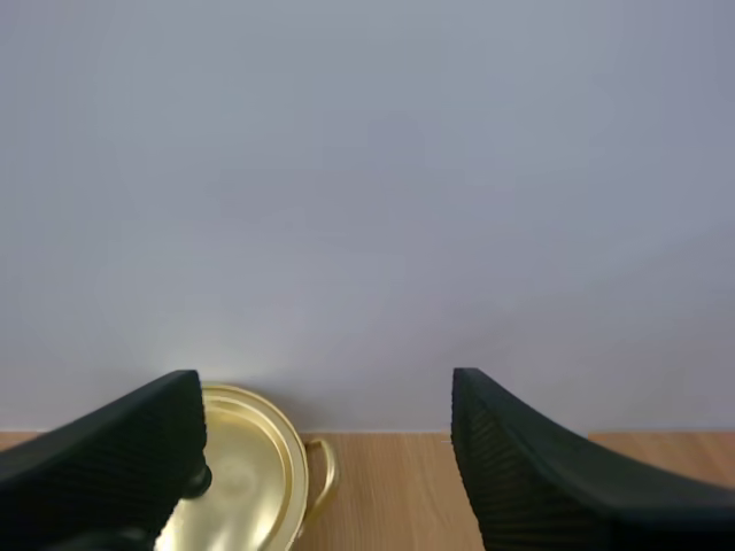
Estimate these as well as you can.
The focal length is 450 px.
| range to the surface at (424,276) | 12.3 inches |
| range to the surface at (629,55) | 8.9 inches |
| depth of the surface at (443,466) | 17.0 inches |
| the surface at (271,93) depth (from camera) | 9.1 inches |
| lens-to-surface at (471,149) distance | 10.0 inches |
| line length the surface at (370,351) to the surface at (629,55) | 10.2 inches |
